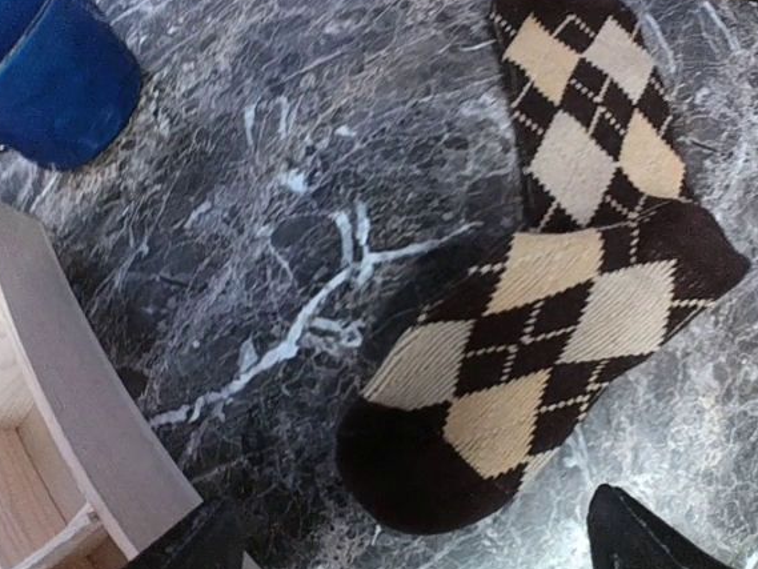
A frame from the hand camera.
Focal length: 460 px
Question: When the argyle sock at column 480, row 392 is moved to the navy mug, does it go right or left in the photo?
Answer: Left.

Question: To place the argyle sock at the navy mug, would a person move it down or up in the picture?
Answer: Up.

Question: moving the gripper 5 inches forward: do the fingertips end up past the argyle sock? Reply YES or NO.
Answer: YES.

